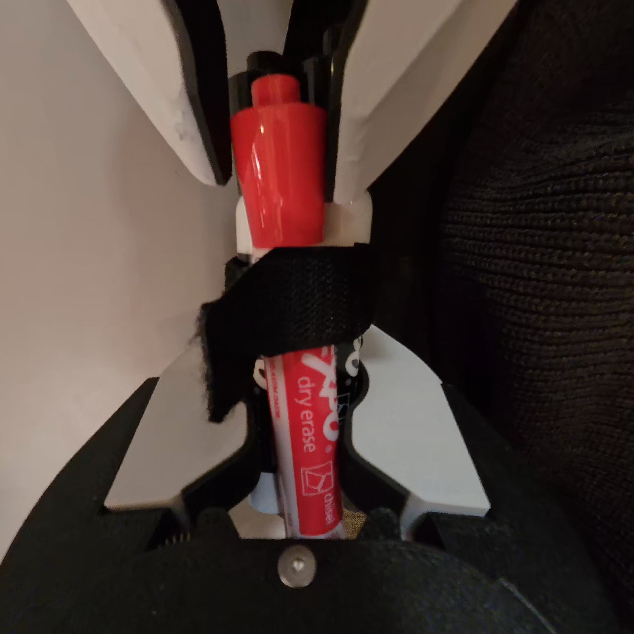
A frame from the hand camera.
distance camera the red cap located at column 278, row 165 0.059 metres
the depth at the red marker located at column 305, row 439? 0.075 metres
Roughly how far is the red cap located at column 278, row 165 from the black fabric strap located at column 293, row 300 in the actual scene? 0.023 metres
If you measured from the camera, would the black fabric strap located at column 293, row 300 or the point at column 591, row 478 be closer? the black fabric strap located at column 293, row 300
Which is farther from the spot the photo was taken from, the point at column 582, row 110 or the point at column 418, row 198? the point at column 418, row 198
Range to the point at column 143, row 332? 0.129 metres
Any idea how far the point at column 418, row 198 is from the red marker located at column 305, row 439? 0.158 metres
